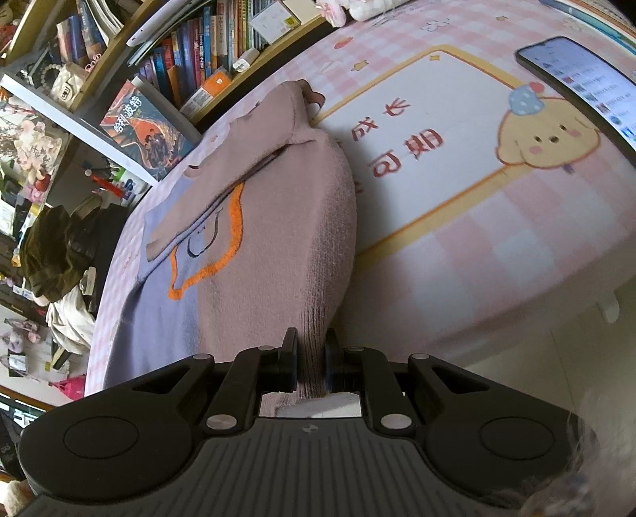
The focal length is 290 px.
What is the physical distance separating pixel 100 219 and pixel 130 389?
0.931 meters

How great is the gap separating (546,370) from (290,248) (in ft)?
0.560

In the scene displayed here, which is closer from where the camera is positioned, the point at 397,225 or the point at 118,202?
the point at 397,225

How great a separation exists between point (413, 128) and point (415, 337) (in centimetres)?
16.5

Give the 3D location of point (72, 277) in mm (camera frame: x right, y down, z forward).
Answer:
(-664, 36, 644)

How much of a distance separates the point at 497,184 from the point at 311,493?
18.1 centimetres

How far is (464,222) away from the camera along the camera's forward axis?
0.154m

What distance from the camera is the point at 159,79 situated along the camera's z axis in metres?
0.550

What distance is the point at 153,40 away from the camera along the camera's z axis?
44.1 cm

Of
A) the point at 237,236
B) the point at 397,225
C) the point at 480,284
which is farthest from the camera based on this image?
the point at 237,236

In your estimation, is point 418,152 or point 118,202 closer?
point 418,152

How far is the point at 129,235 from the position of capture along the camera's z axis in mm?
650

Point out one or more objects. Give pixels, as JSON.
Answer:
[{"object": "lit screen", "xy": [584, 84]}]

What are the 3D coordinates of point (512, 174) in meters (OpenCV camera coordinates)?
(0.125, -0.055, 0.144)

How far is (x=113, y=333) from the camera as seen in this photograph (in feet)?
1.486

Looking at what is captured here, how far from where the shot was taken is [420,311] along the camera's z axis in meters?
0.151

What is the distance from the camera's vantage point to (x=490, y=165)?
0.156 meters

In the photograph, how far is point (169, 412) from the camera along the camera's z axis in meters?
0.056
